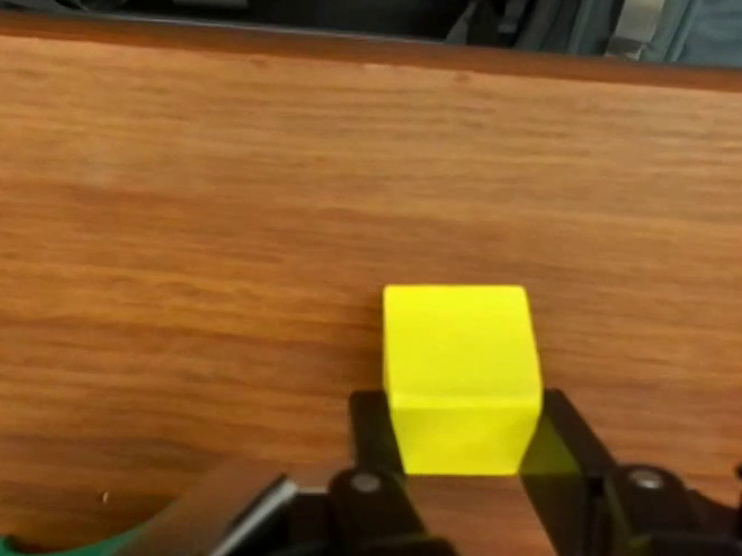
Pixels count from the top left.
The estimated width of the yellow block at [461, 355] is 0.03 metres.
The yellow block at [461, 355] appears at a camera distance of 0.16 metres.
